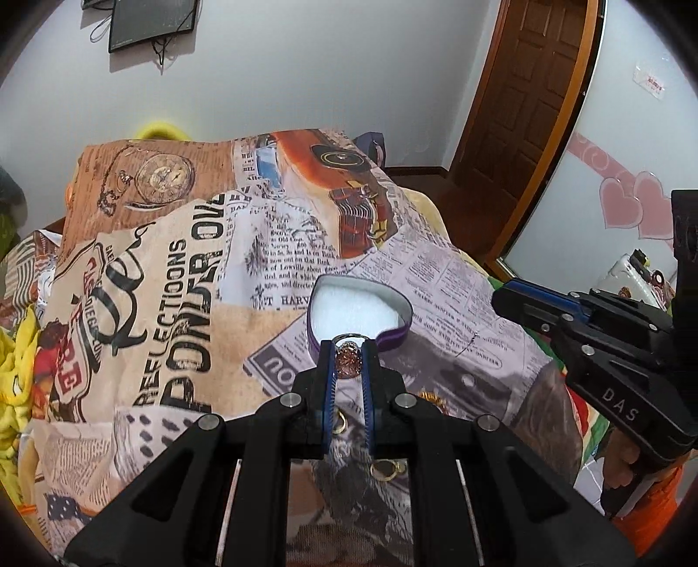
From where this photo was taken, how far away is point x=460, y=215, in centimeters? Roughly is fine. 170 centimeters.
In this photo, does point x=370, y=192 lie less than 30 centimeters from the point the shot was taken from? No.
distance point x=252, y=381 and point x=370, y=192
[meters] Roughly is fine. 0.40 meters.
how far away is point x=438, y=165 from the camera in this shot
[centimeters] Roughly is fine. 207 centimeters.
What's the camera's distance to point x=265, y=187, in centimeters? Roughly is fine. 47 centimeters.
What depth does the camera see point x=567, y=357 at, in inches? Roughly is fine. 3 inches.
